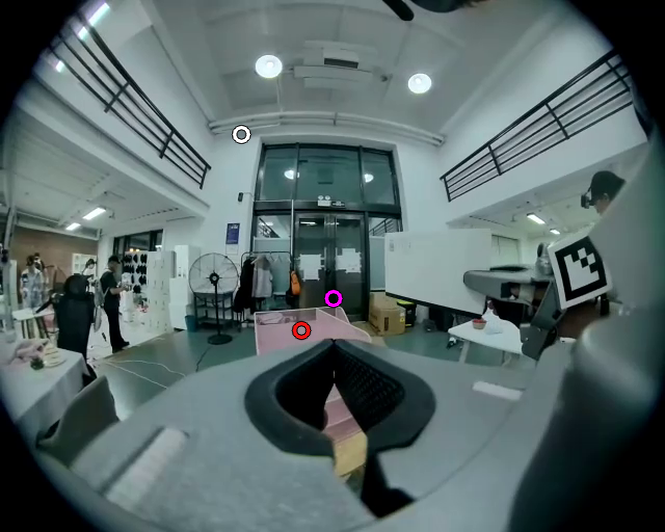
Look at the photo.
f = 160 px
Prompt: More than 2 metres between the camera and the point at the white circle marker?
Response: yes

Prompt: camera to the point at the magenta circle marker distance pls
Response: around 3.41 metres

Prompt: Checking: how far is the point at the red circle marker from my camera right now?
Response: around 0.51 metres

